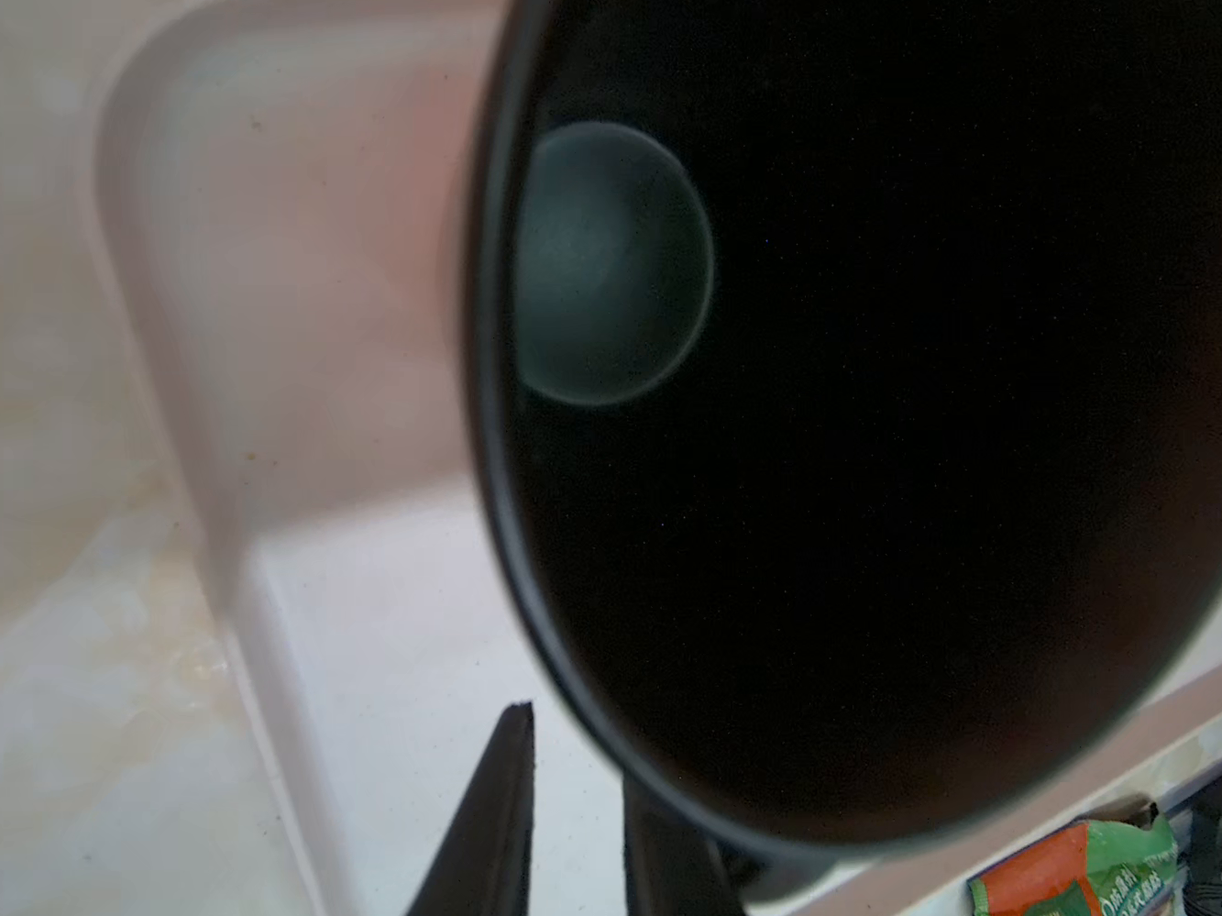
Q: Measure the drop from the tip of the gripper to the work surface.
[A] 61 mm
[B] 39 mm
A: A
